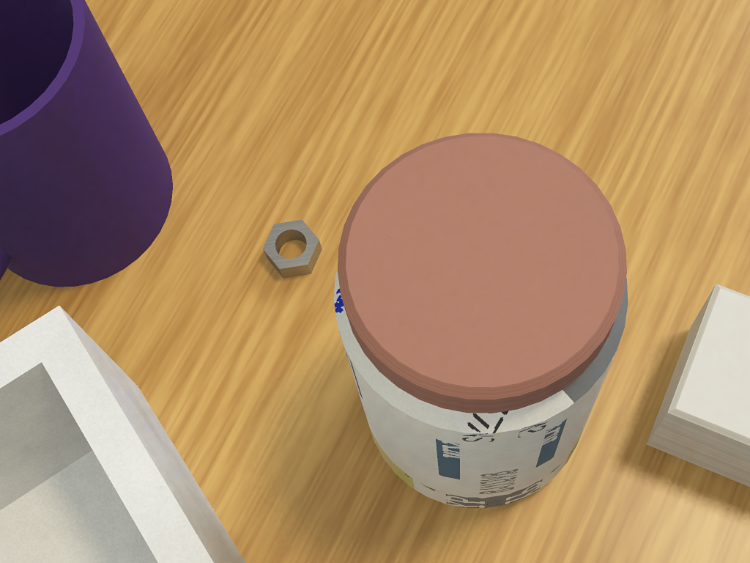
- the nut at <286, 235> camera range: 37 cm
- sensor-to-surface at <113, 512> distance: 34 cm
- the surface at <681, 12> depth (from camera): 39 cm
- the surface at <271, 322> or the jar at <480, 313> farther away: the surface at <271, 322>
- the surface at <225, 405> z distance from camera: 35 cm
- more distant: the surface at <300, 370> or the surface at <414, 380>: the surface at <300, 370>
